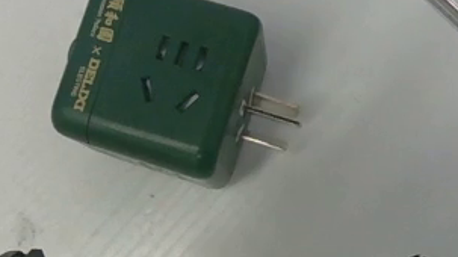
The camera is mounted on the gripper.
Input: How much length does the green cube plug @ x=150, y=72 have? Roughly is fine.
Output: around 79 mm
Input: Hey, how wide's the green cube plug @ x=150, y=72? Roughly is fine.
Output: around 56 mm
